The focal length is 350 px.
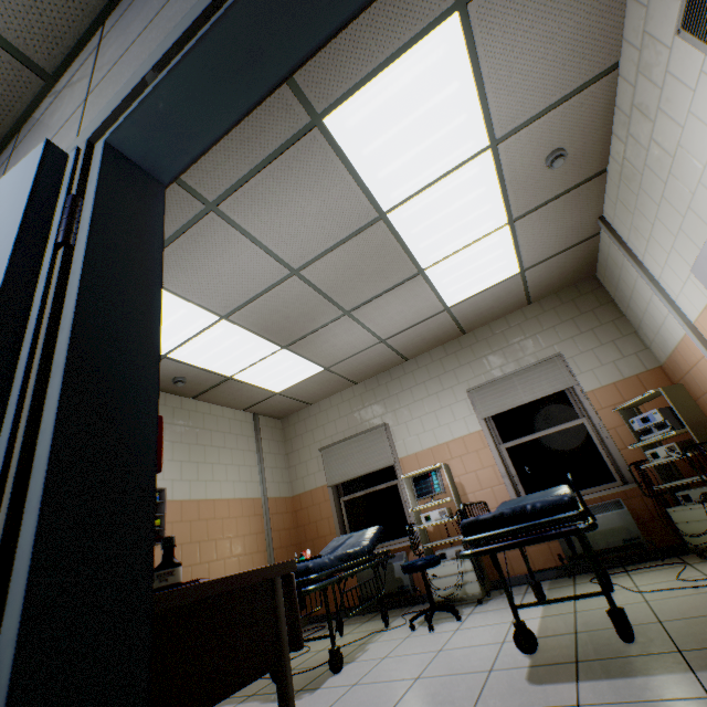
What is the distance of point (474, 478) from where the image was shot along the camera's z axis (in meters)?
4.86

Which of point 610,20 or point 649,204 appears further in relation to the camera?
point 649,204

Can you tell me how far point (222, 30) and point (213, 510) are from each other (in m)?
5.14

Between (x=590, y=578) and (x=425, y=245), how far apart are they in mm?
3855

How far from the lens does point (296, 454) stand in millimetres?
6465

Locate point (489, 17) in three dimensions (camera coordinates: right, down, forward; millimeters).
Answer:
(793, -1955, 2055)

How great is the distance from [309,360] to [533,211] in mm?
3287

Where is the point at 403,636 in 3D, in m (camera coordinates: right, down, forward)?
(0.48, 2.71, 3.38)

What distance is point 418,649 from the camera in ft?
9.60

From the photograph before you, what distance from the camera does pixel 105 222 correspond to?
94cm

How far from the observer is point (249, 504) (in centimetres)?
537

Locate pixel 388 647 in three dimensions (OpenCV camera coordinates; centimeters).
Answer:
(31, 264, 317)

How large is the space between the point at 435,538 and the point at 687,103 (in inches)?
195

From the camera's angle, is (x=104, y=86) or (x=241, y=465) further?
(x=241, y=465)

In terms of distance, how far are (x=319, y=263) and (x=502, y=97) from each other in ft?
6.29

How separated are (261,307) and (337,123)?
6.61 ft

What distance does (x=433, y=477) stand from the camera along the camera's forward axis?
15.0 feet

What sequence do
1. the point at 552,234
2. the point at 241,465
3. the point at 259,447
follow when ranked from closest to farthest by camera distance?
the point at 552,234
the point at 241,465
the point at 259,447

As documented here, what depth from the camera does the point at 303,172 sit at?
262cm

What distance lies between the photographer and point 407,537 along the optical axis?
515 cm

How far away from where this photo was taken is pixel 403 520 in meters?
5.27

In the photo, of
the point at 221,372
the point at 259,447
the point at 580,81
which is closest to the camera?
the point at 580,81

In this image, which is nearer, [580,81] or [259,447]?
[580,81]
